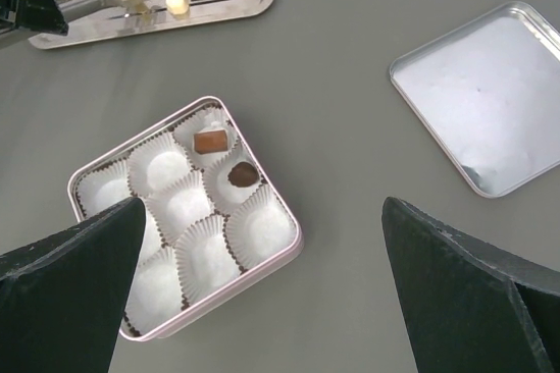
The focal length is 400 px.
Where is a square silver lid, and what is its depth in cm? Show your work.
Pixel: (497, 98)
Opposite edges: (465, 23), (546, 170)
Size in the image = √((546 - 465)² + (170 - 23)²) = 168 px
Physical size ≈ 19.0 cm
Depth = focal length × physical size / size in the image = 400 × 19.0 / 168 = 45.2 cm
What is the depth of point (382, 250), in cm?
38.8
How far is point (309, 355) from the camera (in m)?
0.36
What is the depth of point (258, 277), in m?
0.38
